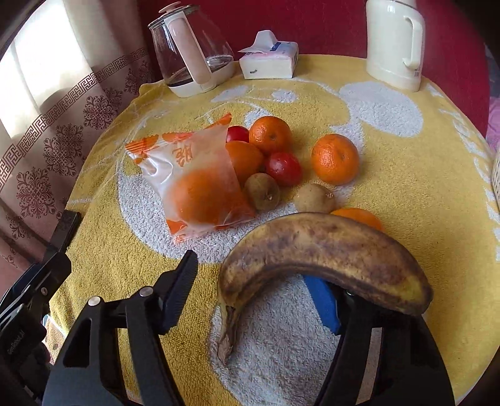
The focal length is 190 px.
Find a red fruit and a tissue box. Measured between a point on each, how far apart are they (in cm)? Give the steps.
Red fruit: at (283, 168), depth ≈ 13.7 cm
Tissue box: at (269, 58), depth ≈ 24.7 cm
Gap across the image ≈ 21.4 cm
Depth gap = 24.7 - 13.7 = 11.0 cm
Straight-line distance = sqrt(gap across the image^2 + depth gap^2) = sqrt(21.4^2 + 11.0^2) = 24.1 cm
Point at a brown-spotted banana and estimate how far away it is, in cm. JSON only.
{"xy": [339, 250], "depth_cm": 6.3}
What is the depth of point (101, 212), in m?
0.185
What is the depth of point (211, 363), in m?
0.090
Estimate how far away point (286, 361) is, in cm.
8.4
